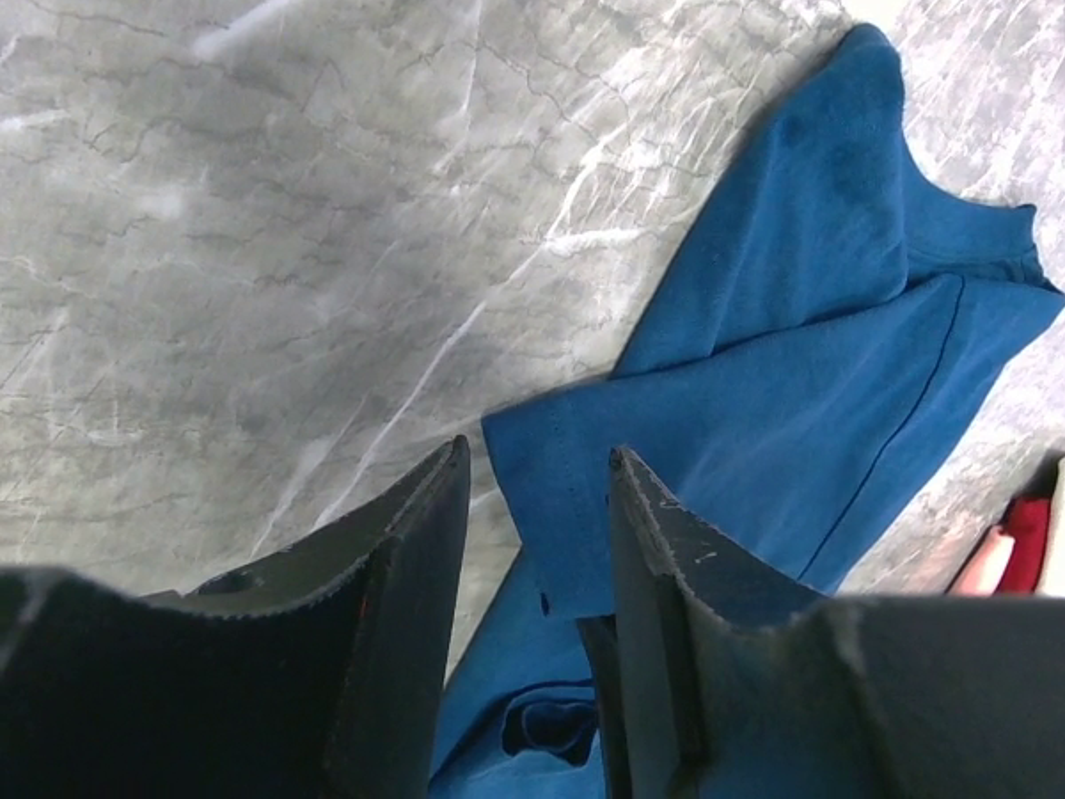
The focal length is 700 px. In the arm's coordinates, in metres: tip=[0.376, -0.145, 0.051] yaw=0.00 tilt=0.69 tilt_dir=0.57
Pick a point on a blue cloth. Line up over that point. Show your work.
Blue cloth: pixel (835, 320)
Going straight down, the gripper lands at: (456, 382)
Offset right in the image ≈ 0.134 m
Offset up in the image ≈ -0.011 m, after correcting for the viewing angle (in raw pixels, the point is above the landing spot)
Image right, in the arm's axes = (cos(yaw), sin(yaw)) = (cos(0.00), sin(0.00)) = (1.000, 0.000)
Image up, in the arm's axes = (-sin(yaw), cos(yaw)) = (0.000, 1.000)
Move = offset right * image right + offset up * image up = 0.134 * (1.000, 0.000) + (-0.011) * (0.000, 1.000) = (0.134, -0.011) m
Goal = tip + move = (0.376, -0.145) + (0.134, -0.011) = (0.510, -0.156) m
Distance to move = sqrt(0.134^2 + (-0.011)^2) = 0.134 m
Lined up before moving (within 0.02 m)? 0.134 >= 0.02, so no
